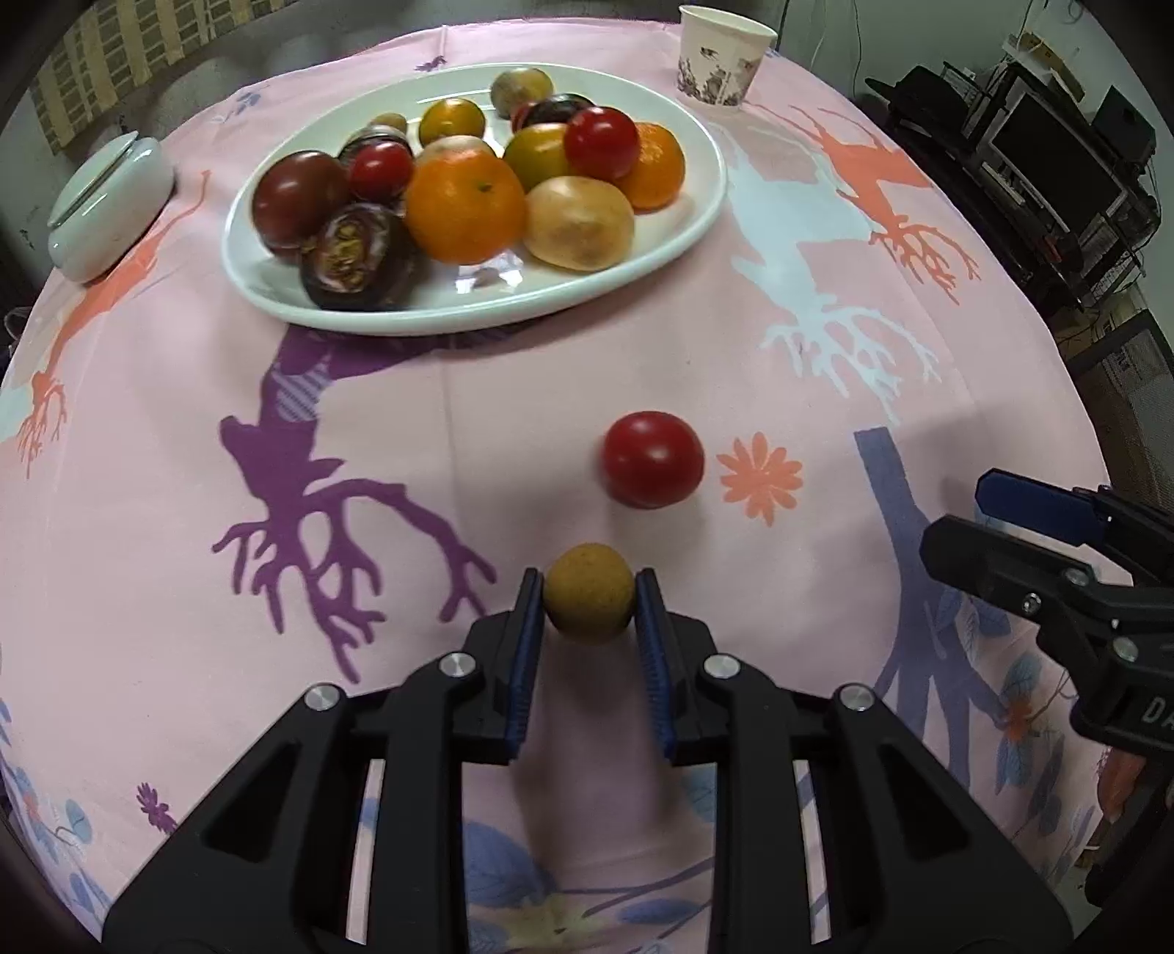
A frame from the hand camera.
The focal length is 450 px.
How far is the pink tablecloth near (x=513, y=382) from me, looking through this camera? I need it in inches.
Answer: The depth is 6.2 in.
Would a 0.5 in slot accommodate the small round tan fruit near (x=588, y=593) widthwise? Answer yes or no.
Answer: no
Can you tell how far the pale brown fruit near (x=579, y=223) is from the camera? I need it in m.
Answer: It's roughly 0.148 m from the lens.
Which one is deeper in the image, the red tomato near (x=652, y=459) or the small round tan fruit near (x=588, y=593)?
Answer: The red tomato is further.
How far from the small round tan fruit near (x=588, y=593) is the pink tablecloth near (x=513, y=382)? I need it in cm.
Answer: It's about 8.2 cm.
